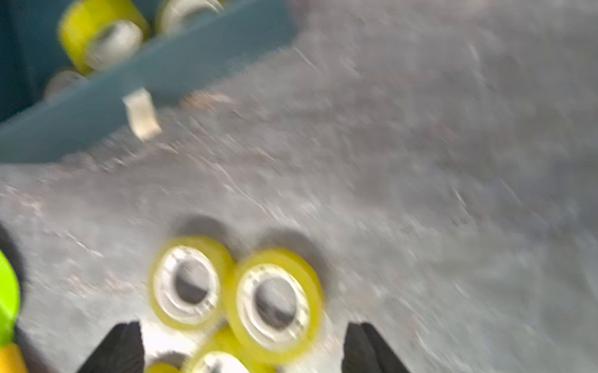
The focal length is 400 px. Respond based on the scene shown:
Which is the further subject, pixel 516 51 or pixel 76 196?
pixel 76 196

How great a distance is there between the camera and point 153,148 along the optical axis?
233 mm

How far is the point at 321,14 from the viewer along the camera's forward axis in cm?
21.9

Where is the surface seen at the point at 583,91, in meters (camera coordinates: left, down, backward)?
(-0.131, -0.043, -0.204)

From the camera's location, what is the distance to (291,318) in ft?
0.73

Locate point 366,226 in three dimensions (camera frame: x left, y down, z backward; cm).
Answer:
(-3.3, 1.7, -21.6)

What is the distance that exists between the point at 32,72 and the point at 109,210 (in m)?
0.11

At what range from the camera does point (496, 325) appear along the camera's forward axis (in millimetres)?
209

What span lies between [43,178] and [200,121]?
4.60 inches

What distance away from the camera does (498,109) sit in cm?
20.8

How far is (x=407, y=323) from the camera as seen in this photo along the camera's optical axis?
0.700 ft

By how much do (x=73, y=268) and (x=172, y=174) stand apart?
0.09 metres

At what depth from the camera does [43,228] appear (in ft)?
0.80

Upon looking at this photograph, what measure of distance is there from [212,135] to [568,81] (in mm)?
179

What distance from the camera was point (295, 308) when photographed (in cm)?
22.1

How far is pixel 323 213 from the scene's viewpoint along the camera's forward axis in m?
0.22

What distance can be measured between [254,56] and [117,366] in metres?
0.17

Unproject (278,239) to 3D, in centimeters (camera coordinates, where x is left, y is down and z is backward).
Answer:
(1.3, 2.6, -22.3)

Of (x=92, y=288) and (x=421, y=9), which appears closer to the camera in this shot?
(x=421, y=9)

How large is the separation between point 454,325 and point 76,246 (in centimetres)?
21.5
